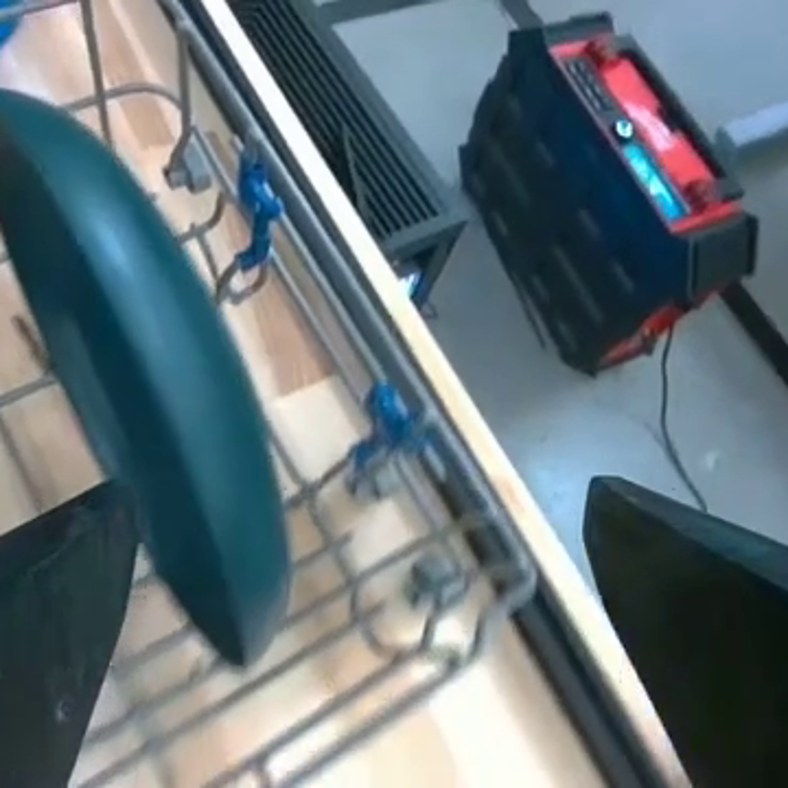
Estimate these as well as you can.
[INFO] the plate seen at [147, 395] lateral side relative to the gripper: left
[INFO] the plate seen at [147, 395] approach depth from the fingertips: 50 millimeters
